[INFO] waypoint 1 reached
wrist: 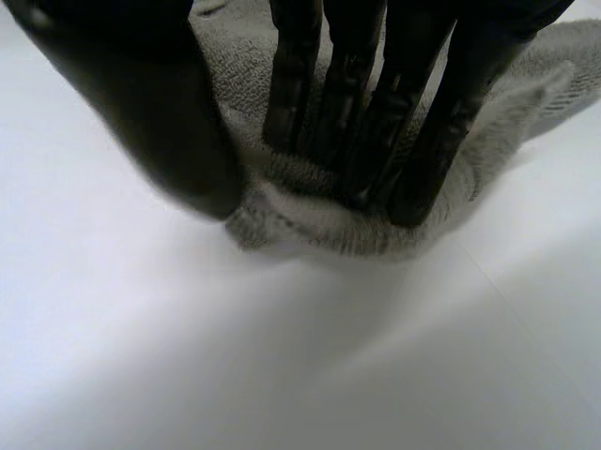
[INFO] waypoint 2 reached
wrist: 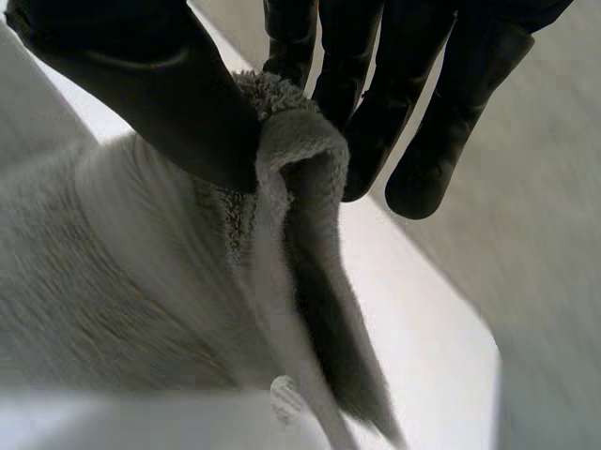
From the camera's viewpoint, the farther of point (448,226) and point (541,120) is point (448,226).
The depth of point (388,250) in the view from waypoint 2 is 556 millimetres.
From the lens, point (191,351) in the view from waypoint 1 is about 139 millimetres away.
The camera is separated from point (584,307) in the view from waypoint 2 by 522 millimetres.
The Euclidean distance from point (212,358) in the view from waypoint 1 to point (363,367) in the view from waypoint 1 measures 57 millimetres.
